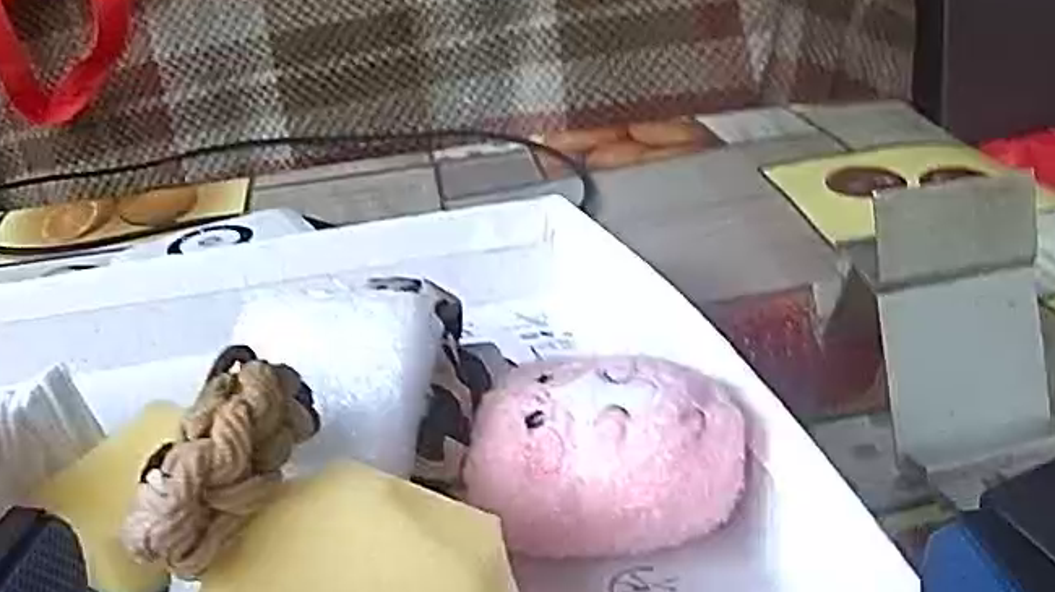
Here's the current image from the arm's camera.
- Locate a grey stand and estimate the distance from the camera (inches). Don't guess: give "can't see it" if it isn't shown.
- <963, 344>, 10.9 inches
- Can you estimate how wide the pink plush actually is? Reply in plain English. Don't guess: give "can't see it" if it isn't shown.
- A gripper closing on the pink plush needs an opening of about 2.8 inches.
